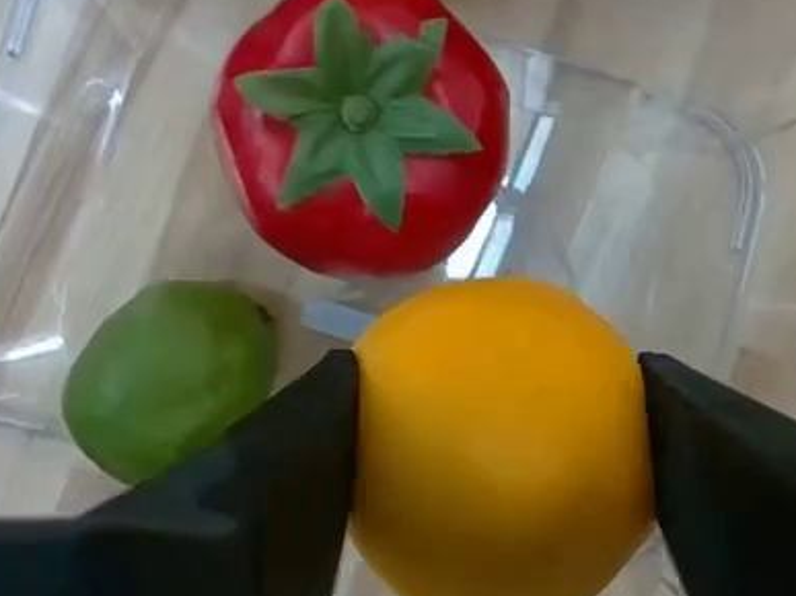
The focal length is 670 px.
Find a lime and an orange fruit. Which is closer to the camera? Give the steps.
Lime: pixel (169, 375), depth ≈ 15.0 cm
Orange fruit: pixel (498, 426), depth ≈ 8.5 cm
Comparison: 8.5 < 15.0
Closer: orange fruit
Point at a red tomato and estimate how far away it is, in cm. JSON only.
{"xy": [365, 120], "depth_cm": 13.1}
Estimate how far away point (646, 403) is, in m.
0.097
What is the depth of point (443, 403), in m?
0.087
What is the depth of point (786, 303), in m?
0.206
